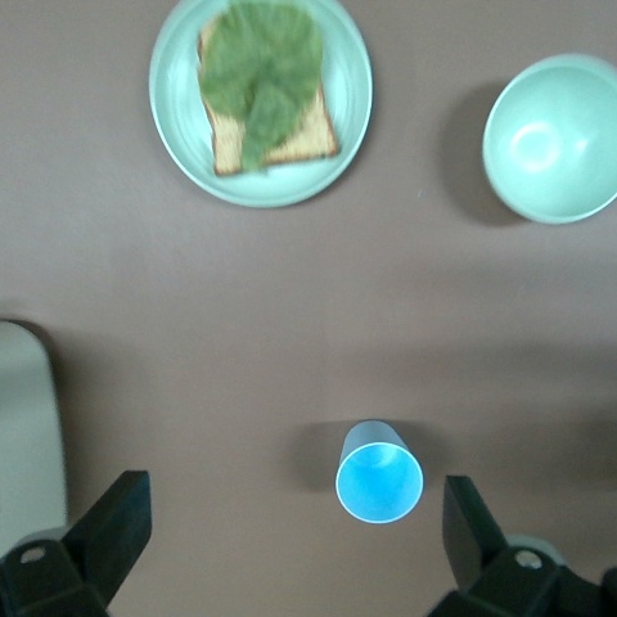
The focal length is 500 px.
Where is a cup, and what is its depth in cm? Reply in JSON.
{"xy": [378, 474], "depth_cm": 50.6}
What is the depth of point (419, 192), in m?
0.482
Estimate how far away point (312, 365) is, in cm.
50.9
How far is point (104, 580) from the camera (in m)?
0.121
